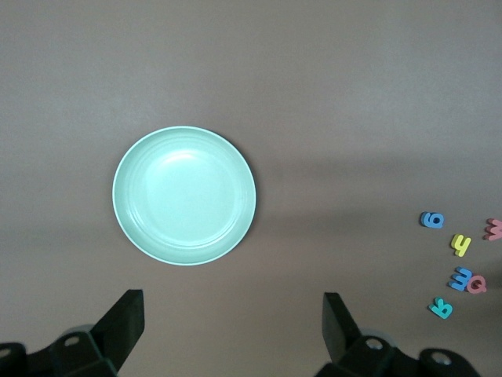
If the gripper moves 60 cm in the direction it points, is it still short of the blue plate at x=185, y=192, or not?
No
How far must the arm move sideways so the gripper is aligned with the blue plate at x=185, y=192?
I'd say 90 mm left.
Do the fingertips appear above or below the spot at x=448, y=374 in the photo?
In the photo, the fingertips are above the spot at x=448, y=374.
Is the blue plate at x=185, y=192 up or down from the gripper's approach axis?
Move the gripper up.
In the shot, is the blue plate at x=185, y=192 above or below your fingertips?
The blue plate at x=185, y=192 appears above the fingertips in the shot.
